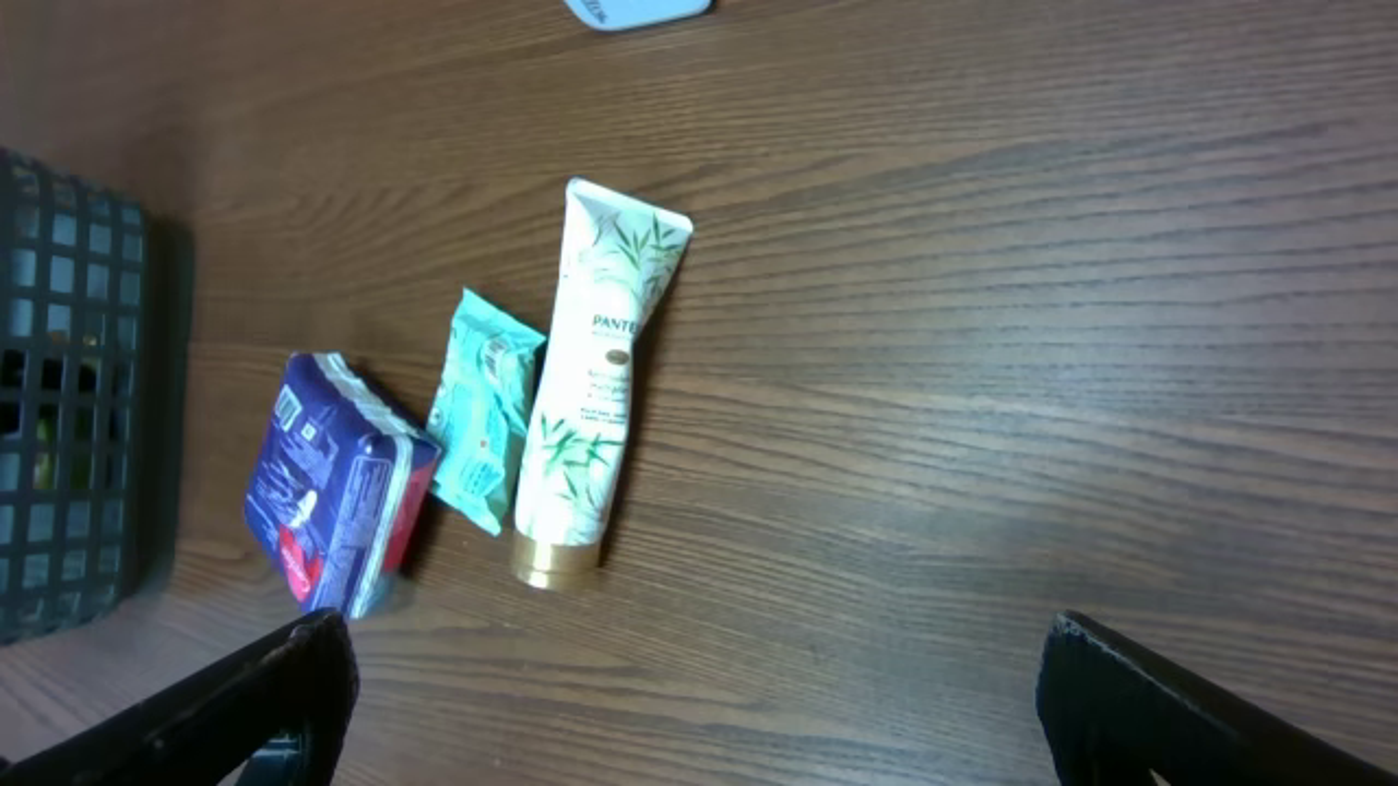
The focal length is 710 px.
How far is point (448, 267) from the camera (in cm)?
48.3
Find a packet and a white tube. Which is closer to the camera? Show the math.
Packet: pixel (477, 422), depth ≈ 42.5 cm
White tube: pixel (623, 236), depth ≈ 36.6 cm
Comparison: 36.6 < 42.5
Closer: white tube
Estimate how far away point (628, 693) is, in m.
0.395
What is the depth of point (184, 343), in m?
0.618
